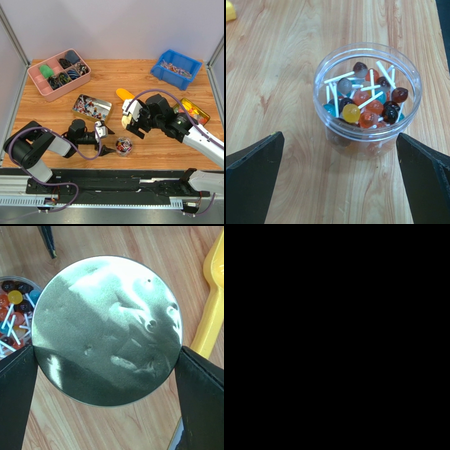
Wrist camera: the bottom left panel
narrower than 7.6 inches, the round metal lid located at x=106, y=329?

yes

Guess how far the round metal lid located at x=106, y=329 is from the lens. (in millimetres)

133 millimetres

